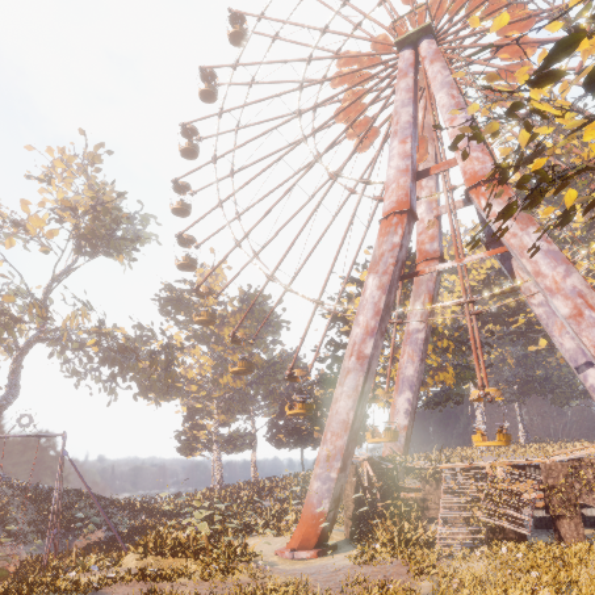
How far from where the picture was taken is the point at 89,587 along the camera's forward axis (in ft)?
41.9

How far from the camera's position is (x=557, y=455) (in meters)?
15.6

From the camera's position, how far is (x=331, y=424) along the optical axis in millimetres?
18392

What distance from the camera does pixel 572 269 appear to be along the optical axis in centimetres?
1565

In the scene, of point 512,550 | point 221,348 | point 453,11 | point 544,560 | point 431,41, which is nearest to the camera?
point 544,560

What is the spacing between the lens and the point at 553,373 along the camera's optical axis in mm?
69425

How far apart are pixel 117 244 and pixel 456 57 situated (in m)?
31.5

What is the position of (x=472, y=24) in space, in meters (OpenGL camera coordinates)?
(3.12, 4.76, -7.86)

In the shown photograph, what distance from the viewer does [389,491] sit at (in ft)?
60.1

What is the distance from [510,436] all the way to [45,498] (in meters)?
31.0

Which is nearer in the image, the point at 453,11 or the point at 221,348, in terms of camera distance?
the point at 453,11

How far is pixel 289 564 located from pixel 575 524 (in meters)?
11.2

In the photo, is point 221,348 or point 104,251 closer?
point 104,251

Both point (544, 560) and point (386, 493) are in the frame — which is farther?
point (386, 493)

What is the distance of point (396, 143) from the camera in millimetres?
23275

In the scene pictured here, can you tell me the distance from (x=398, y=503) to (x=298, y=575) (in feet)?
21.0

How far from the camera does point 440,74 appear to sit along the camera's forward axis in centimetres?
2363

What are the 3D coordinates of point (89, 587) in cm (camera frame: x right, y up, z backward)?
(-655, -923, -1276)

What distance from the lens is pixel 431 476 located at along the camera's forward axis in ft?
57.5

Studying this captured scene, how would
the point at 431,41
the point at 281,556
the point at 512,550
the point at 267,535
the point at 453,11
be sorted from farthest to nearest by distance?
the point at 453,11, the point at 431,41, the point at 267,535, the point at 281,556, the point at 512,550

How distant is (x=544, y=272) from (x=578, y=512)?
9.26 meters

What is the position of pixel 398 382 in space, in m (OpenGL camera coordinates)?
(6.25, -5.30, -24.92)

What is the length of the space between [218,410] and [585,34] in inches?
2206
